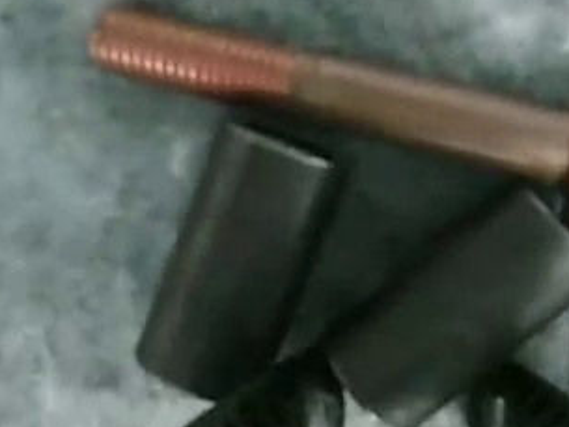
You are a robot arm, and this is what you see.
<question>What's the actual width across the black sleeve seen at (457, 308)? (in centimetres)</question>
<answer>1.8</answer>
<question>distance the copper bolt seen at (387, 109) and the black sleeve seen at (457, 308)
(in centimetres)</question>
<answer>2.9</answer>
